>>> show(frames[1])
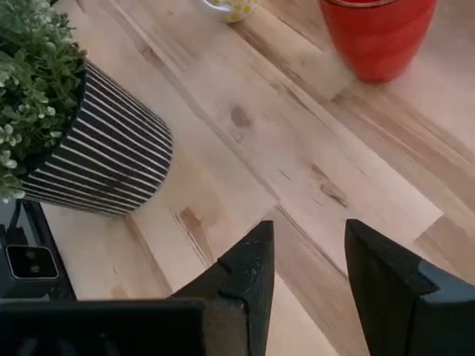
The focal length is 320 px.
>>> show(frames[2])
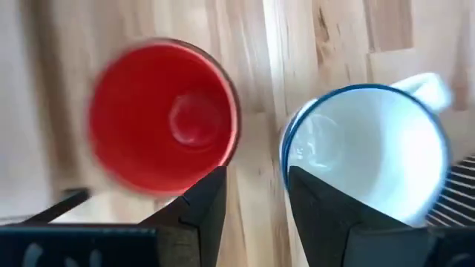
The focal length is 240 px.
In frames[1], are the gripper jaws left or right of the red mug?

Left

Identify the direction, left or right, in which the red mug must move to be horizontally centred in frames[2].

Right

